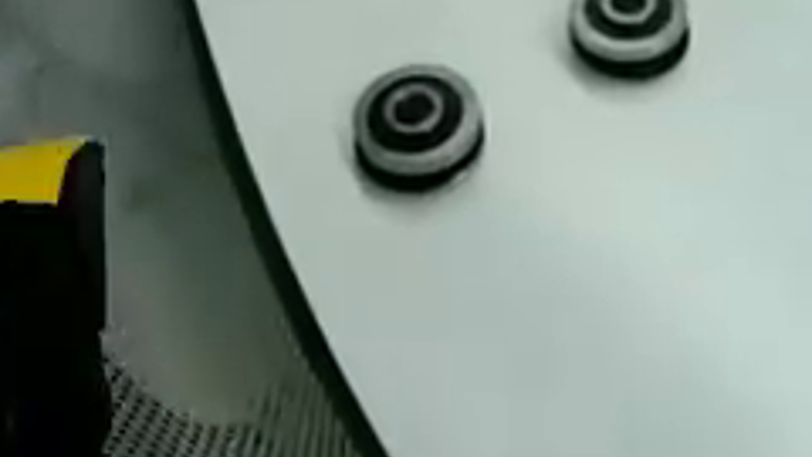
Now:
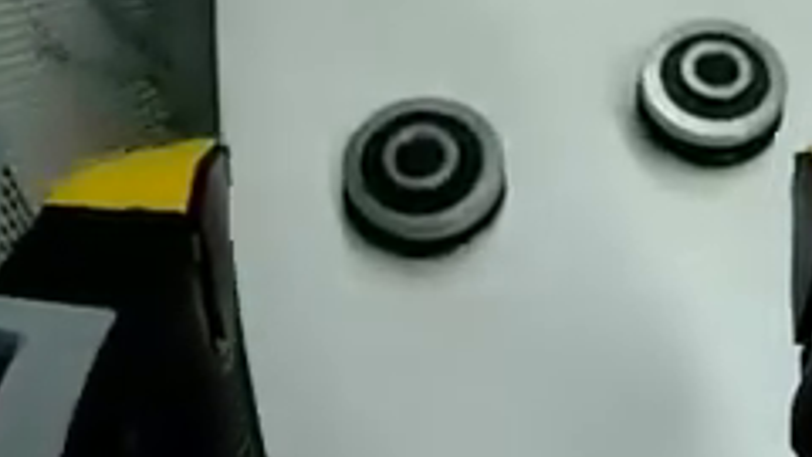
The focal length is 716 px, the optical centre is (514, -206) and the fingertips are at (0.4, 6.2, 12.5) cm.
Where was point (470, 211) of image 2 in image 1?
[460, 144]
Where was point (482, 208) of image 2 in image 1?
[469, 141]
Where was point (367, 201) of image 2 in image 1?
[375, 149]
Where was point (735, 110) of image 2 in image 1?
[648, 30]
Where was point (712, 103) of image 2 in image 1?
[629, 28]
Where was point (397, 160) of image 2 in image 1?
[396, 114]
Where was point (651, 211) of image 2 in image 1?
[594, 121]
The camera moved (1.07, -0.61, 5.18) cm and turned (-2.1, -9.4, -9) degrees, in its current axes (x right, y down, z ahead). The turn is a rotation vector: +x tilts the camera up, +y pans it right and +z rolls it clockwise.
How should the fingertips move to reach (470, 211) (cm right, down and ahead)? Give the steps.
In image 1: (460, 144)
Lens distortion: too large to triangulate
Depth: about 15.6 cm
Right of the camera: about -1.1 cm
Down from the camera: about 10.3 cm
From the fingertips = (right, down, depth) - fingertips = (-1.1, 10.3, 15.6) - (0.4, 6.2, 12.5) = (-1.5, 4.1, 3.1) cm
Between the fingers? no
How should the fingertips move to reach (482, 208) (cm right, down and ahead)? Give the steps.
In image 1: (469, 141)
Lens distortion: too large to triangulate
Depth: about 15.7 cm
Right of the camera: about -0.8 cm
Down from the camera: about 10.3 cm
From the fingertips = (right, down, depth) - fingertips = (-0.8, 10.3, 15.7) - (0.4, 6.2, 12.5) = (-1.2, 4.1, 3.2) cm
Between the fingers? no
